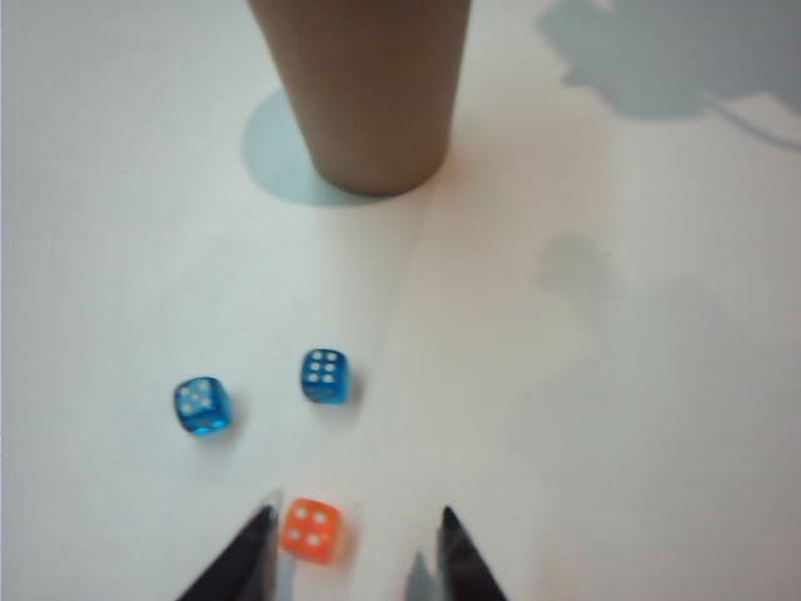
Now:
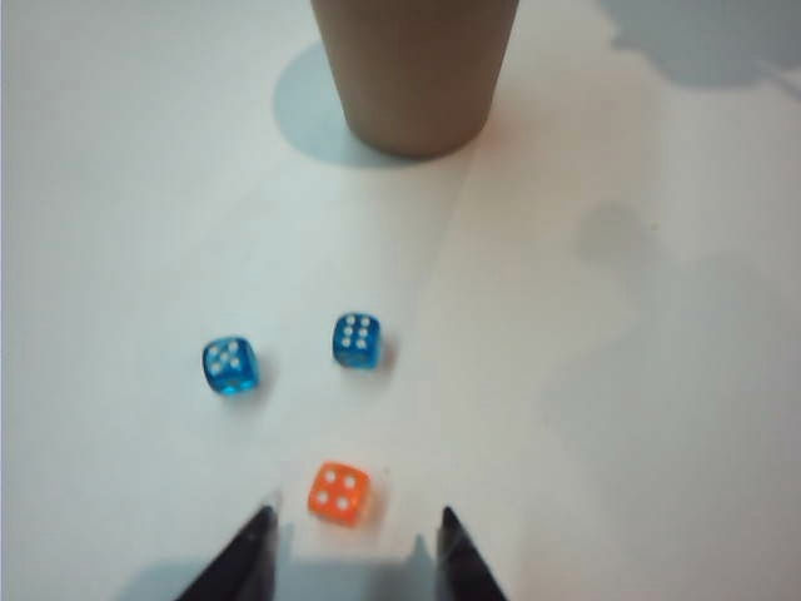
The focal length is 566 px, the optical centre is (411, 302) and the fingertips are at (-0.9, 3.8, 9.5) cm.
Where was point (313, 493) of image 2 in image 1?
[285, 531]
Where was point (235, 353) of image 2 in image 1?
[206, 393]
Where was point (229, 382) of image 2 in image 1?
[201, 422]
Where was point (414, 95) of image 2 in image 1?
[371, 136]
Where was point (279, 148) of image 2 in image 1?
[246, 189]
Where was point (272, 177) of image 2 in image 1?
[240, 218]
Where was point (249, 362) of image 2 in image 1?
[220, 401]
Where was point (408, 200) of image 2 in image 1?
[372, 237]
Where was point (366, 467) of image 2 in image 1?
[336, 502]
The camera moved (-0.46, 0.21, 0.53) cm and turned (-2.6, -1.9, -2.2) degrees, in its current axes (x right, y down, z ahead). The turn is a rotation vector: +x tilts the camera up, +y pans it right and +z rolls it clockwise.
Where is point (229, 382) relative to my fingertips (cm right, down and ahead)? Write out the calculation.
Same point in image 1: (201, 422)
Lens distortion: small
With the camera's turn undone = (201, 422) rotated by (2.6, 1.9, 2.2) degrees = (220, 387)
Parallax in x = 220 - 229 = -9 px, too small to triangulate
Depth ≈ 14.8 cm
Right of the camera = (x - centre x) × depth / focal length = (229 - 411) × 14.8 / 566 = -4.8 cm
Down from the camera = (y - centre y) × depth / focal length = (382 - 302) × 14.8 / 566 = 2.1 cm
From the fingertips = (right, down, depth) - fingertips = (-4.8, 2.1, 14.8) - (-0.9, 3.8, 9.5) = (-3.9, -1.7, 5.3) cm
Between the fingers? no
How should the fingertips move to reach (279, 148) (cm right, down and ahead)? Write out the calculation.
Same point in image 1: (246, 189)
Lens distortion: small
With the camera's turn undone = (246, 189) rotated by (2.6, 1.9, 2.2) degrees = (270, 157)
Parallax in x = 270 - 279 = -9 px, too small to triangulate
Depth ≈ 20.0 cm
Right of the camera = (x - centre x) × depth / focal length = (279 - 411) × 20.0 / 566 = -4.7 cm
Down from the camera = (y - centre y) × depth / focal length = (148 - 302) × 20.0 / 566 = -5.4 cm
From the fingertips = (right, down, depth) - fingertips = (-4.7, -5.4, 20.0) - (-0.9, 3.8, 9.5) = (-3.8, -9.2, 10.5) cm
Between the fingers? no
